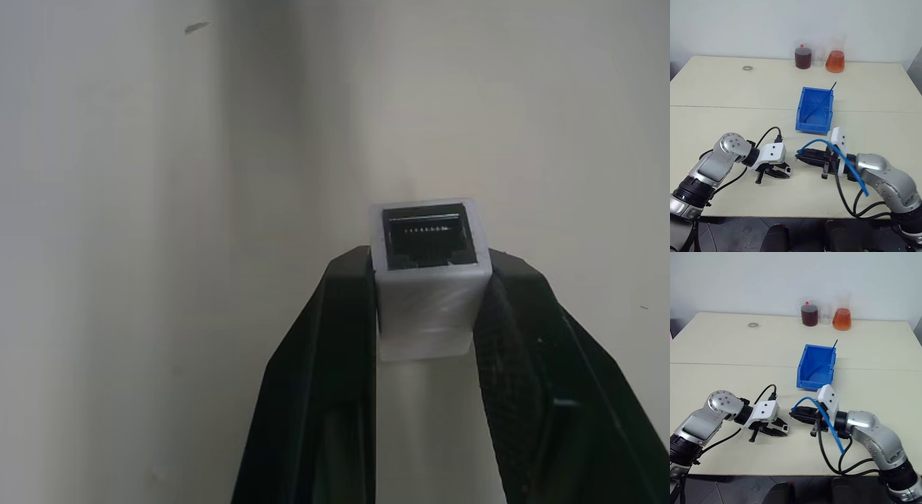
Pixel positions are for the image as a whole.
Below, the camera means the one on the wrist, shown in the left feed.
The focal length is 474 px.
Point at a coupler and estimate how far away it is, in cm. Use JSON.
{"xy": [428, 270], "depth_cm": 8.1}
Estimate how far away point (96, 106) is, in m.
0.13
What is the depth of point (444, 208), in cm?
8.5
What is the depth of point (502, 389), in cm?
7.3
